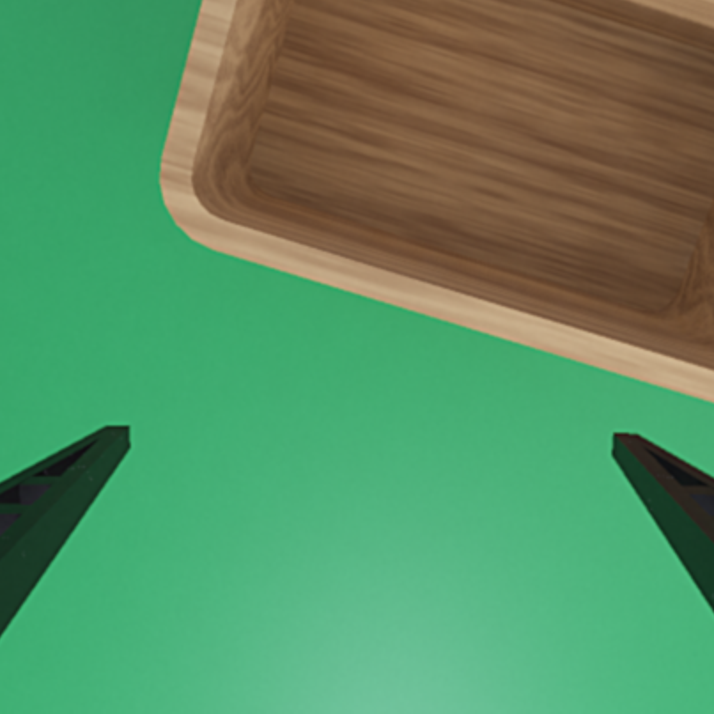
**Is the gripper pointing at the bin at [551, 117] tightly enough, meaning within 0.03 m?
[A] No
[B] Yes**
A

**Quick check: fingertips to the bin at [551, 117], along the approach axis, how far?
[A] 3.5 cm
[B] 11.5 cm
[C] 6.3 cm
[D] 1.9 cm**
B

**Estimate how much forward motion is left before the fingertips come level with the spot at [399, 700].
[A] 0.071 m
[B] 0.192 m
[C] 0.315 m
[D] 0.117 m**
D

